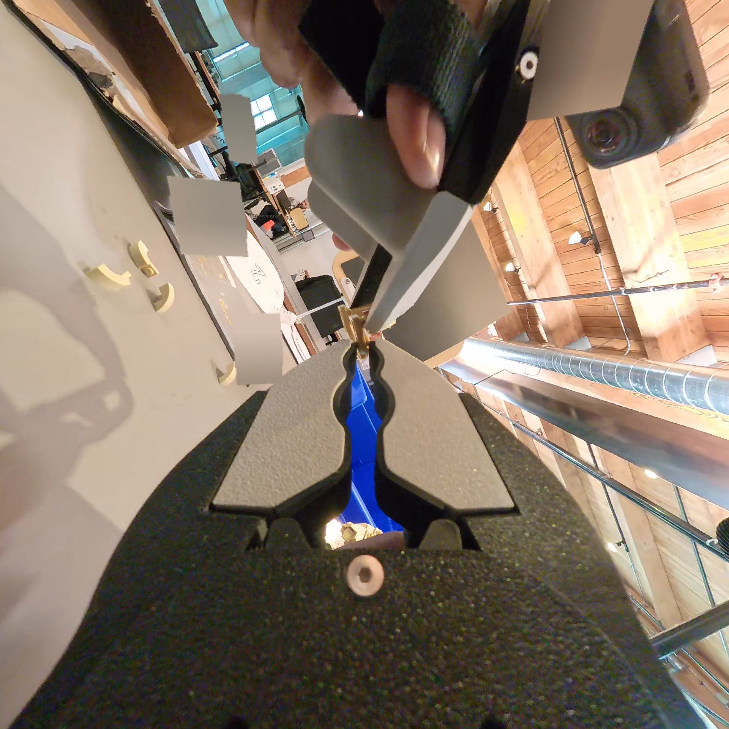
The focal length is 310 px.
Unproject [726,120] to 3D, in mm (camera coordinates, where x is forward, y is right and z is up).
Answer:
(1767, 2094, 1412)

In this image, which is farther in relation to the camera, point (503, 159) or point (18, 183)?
point (18, 183)

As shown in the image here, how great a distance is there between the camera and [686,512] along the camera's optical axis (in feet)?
10.924

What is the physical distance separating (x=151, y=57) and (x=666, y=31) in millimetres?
585

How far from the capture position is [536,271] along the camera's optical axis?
3.480 meters

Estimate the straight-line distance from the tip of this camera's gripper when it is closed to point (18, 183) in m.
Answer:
0.192

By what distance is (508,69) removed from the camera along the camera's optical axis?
88mm

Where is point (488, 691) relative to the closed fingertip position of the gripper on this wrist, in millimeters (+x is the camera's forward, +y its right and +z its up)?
(-105, 16, -51)

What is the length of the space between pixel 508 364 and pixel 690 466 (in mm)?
2500

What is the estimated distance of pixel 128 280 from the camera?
0.620 ft

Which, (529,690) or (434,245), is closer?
(529,690)

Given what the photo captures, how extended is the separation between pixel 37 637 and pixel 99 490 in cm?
4.7

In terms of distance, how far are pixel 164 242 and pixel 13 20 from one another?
0.157 metres

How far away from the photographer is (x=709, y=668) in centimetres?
402.2

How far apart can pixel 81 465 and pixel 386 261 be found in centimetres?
16.2

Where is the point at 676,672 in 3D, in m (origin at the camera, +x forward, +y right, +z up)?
(4.220, 4.298, -4.251)

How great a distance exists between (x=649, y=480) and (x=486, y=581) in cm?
518.2

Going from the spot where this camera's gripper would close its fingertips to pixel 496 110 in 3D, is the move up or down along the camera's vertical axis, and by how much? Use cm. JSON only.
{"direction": "up", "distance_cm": 6.7}

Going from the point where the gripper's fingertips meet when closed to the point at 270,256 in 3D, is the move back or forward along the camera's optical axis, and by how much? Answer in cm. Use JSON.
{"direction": "forward", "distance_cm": 170.2}

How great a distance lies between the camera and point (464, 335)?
2.516 feet

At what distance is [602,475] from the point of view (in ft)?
12.686

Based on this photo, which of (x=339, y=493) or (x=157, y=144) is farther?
(x=157, y=144)

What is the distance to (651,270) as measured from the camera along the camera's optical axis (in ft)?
7.510

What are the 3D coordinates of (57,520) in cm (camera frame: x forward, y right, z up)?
(10.5, -10.5, -5.3)

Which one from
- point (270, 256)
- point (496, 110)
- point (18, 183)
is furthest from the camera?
point (270, 256)

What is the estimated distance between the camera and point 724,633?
11.832ft

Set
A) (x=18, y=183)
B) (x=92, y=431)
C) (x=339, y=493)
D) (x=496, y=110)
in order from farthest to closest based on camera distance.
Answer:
(x=18, y=183), (x=92, y=431), (x=496, y=110), (x=339, y=493)
